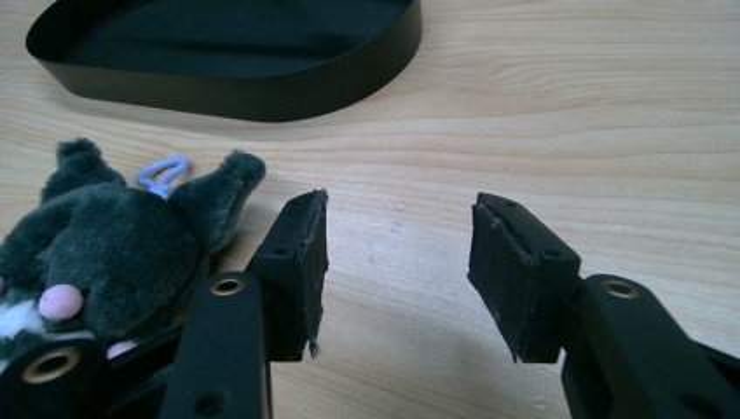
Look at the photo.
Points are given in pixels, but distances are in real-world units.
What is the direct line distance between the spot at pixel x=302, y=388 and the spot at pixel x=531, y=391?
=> 2.9 inches
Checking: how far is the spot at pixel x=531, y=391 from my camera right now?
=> 4.5 inches
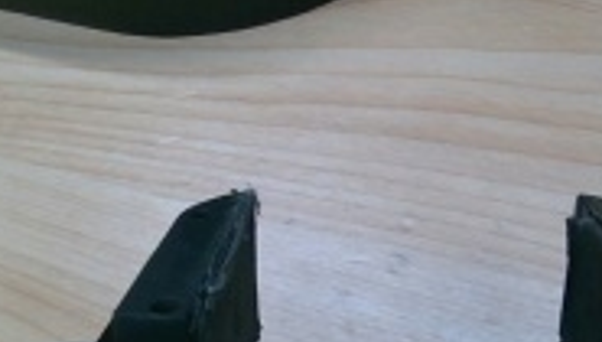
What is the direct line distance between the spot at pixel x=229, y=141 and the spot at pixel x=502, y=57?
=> 2.8 inches
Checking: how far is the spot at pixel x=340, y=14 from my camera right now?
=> 7.8 inches
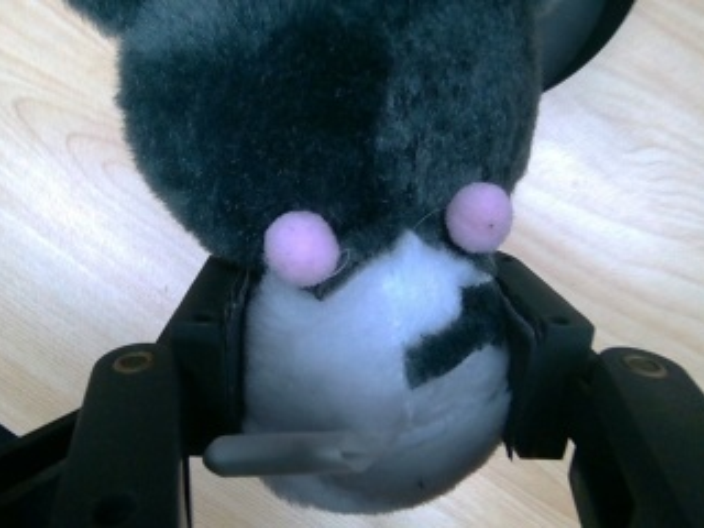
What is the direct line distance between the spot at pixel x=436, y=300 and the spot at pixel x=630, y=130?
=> 8.2 inches
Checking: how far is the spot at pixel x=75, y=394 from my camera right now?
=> 8.9 inches
